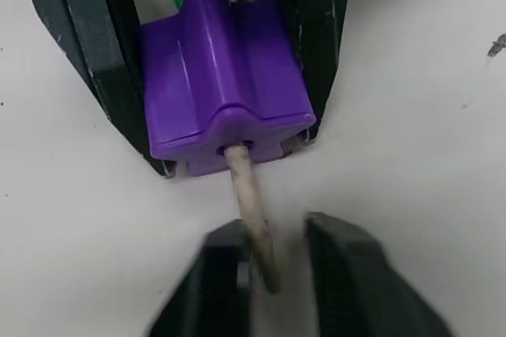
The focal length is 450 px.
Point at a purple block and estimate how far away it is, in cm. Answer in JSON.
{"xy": [220, 68], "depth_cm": 8.0}
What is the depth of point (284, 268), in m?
0.099
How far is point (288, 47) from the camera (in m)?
0.089
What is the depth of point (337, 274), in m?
0.079
